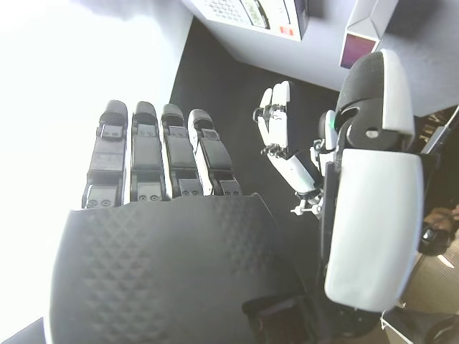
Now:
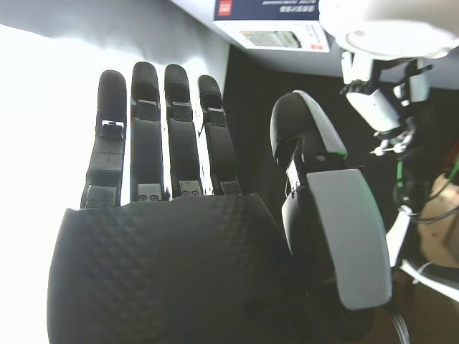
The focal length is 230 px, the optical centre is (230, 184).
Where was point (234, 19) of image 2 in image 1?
out of view
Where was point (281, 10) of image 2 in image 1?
out of view
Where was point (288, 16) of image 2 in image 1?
out of view
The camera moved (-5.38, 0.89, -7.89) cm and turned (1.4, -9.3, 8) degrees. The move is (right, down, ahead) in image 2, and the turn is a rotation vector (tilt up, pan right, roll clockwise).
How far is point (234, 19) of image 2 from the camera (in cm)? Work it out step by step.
In image 1: out of view, so can't triangulate
Estimated depth ≈ 39.3 cm
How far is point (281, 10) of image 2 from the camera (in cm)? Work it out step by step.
In image 1: out of view, so can't triangulate
Estimated depth ≈ 35.5 cm
